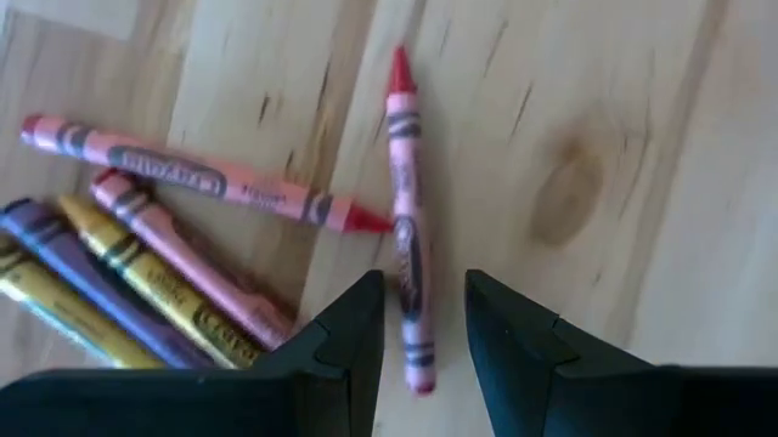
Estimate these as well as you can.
With a horizontal ruler's zero at the left edge of the photo, which has the larger reading, the yellow crayon located at <158, 283> or the purple crayon located at <39, 228>?

the yellow crayon

Going to the purple crayon located at <39, 228> after the pink crayon located at <182, 248>, would the gripper head right or left?

left

Would a small pan to the right move the yellow crayon located at <158, 283> closer to the edge of the picture?

yes

Assuming grippers parked at each side edge of the image and the closer one picks things up, will the left gripper pick up the red crayon located at <227, 181>?

yes

With pixel rows counted downward from the top edge, which has the larger row number, the red crayon located at <227, 181> or the yellow crayon located at <158, 283>?

the yellow crayon

